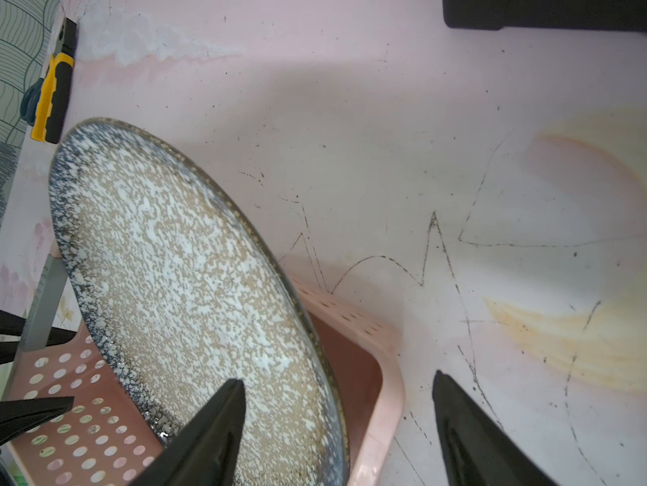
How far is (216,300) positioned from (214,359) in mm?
49

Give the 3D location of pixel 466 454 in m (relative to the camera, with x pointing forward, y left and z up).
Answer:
(0.072, -0.038, -0.052)

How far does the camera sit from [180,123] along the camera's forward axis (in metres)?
0.314

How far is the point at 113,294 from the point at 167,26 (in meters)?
0.313

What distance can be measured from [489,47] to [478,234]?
0.126 meters

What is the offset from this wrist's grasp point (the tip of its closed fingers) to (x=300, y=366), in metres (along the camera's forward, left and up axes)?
(0.040, 0.016, -0.007)

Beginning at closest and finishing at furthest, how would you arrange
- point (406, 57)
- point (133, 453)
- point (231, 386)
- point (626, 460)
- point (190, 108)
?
point (231, 386) < point (626, 460) < point (406, 57) < point (133, 453) < point (190, 108)

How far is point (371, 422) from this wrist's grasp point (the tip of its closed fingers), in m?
0.034

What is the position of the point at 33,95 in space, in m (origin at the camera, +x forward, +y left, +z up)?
(0.450, 0.462, 0.219)

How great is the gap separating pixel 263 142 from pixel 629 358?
0.294 meters

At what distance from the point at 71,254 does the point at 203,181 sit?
204 millimetres

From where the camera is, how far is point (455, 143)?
0.190m

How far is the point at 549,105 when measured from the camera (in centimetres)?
16.8

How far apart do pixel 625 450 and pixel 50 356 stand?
423 mm

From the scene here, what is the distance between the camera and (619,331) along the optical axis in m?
0.145

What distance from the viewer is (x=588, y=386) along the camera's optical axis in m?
0.148

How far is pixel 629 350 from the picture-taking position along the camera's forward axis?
142 millimetres

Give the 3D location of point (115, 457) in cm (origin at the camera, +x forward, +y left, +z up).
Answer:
(23.8, 17.4, -16.7)

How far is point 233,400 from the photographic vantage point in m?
0.089

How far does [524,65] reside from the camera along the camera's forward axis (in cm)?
17.6

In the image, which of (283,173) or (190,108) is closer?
(283,173)

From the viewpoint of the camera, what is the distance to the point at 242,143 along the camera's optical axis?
0.272 meters

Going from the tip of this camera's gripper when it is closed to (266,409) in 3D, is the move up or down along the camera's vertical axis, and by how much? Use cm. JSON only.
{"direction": "down", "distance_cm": 4.5}

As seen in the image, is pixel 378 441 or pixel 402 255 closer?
pixel 378 441

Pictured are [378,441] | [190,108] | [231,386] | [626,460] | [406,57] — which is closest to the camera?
[231,386]

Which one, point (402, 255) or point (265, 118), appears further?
point (265, 118)

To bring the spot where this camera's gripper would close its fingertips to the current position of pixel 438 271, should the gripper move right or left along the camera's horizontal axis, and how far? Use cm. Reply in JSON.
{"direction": "right", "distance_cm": 7.6}
